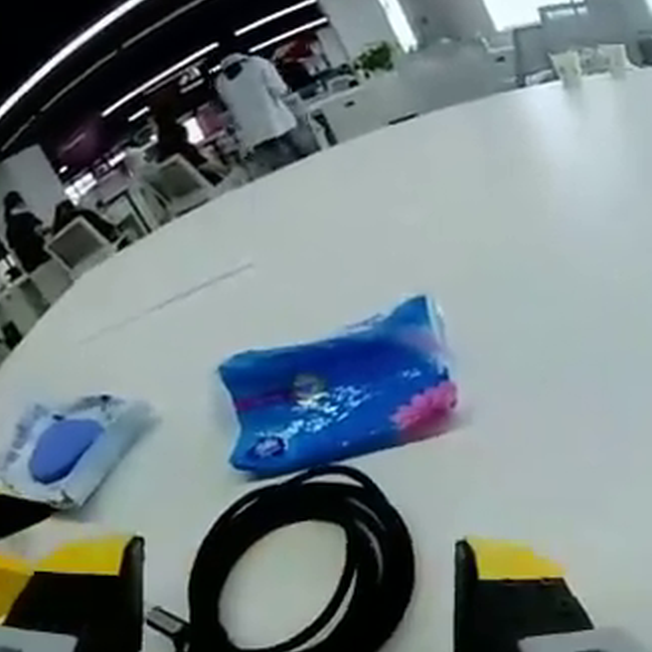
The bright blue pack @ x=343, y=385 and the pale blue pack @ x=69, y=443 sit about 26.1 centimeters from each other.
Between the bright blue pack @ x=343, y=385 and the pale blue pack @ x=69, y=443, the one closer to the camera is the bright blue pack.
